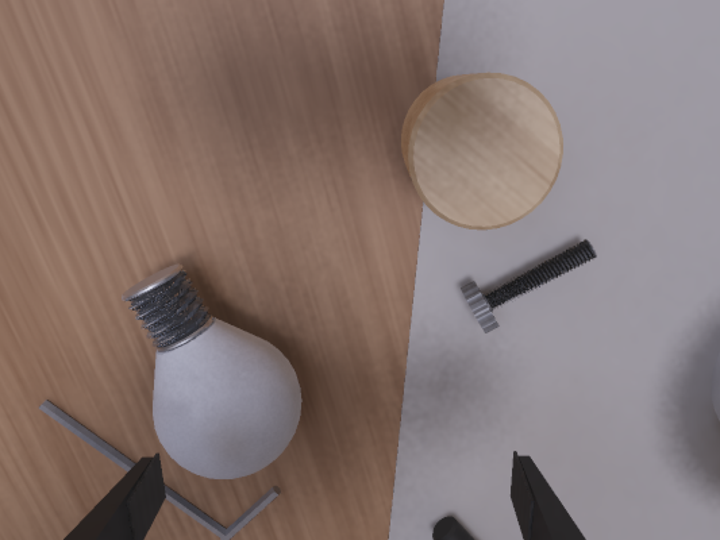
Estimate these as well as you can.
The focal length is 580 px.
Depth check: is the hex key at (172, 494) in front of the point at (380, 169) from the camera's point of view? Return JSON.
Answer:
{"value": false}
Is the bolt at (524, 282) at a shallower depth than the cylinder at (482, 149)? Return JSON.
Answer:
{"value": false}
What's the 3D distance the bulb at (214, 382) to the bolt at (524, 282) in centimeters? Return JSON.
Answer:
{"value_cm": 8.4}
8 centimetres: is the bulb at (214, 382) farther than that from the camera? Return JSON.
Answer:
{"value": true}
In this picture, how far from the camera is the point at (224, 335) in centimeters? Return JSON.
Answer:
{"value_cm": 15.0}
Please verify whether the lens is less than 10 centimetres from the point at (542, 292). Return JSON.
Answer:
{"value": false}
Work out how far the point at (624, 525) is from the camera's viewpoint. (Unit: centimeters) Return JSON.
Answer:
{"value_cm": 19.1}
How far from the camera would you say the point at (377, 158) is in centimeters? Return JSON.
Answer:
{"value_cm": 15.7}
